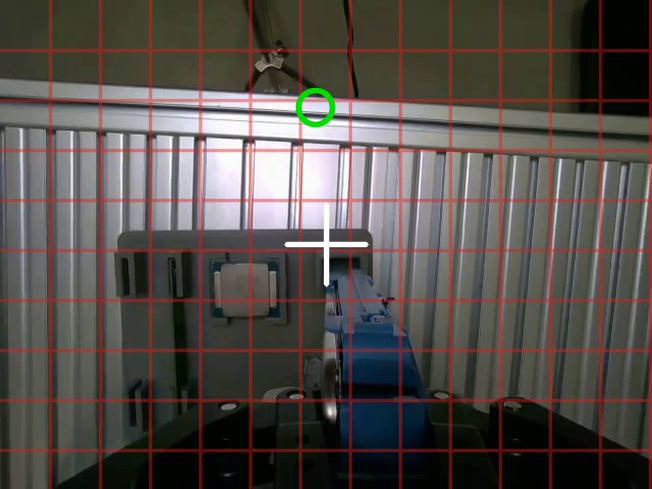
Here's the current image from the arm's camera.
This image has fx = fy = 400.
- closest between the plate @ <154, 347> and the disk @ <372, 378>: disk
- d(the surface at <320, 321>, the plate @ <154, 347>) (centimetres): 14.0
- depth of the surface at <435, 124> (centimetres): 33.6
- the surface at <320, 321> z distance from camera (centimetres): 33.4
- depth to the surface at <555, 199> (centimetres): 34.4
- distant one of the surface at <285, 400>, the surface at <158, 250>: surface at <158, 250>
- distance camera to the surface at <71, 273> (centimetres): 33.2
